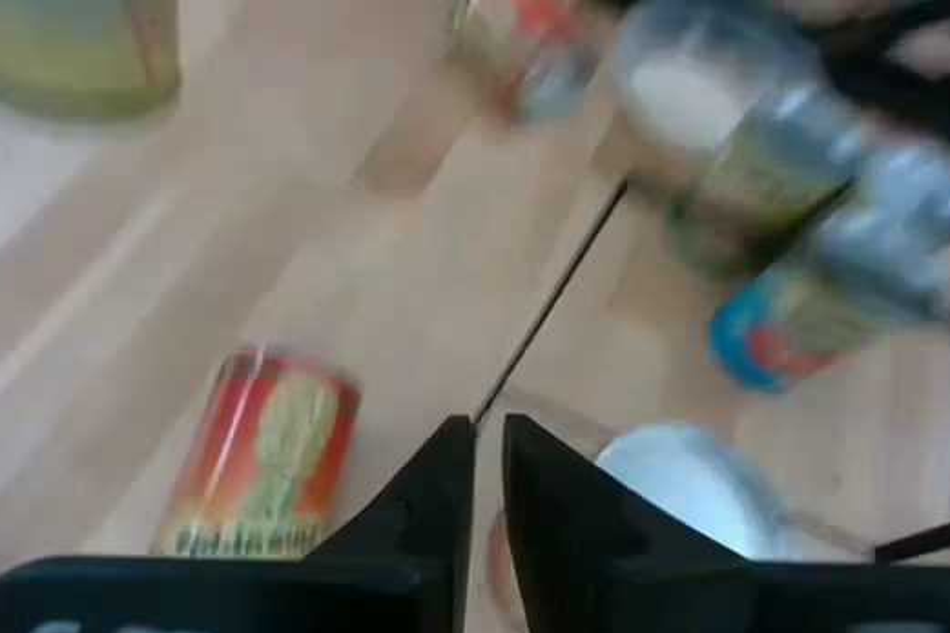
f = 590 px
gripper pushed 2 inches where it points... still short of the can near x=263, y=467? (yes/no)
yes
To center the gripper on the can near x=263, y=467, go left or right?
left
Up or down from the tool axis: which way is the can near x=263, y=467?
down
